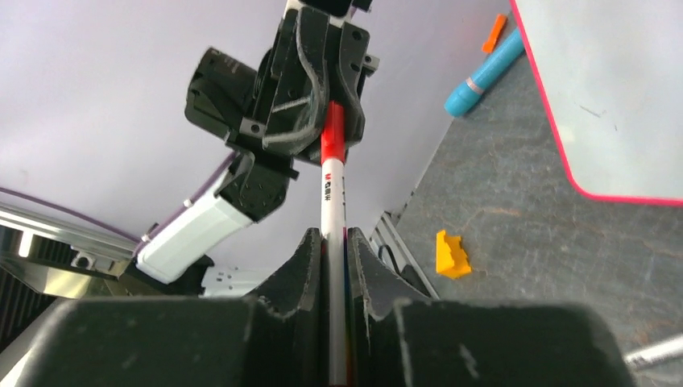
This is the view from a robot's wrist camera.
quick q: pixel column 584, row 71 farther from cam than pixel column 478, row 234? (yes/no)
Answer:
No.
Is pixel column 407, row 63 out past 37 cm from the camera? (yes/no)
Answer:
Yes.
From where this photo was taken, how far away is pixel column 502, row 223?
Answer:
45.7 cm.
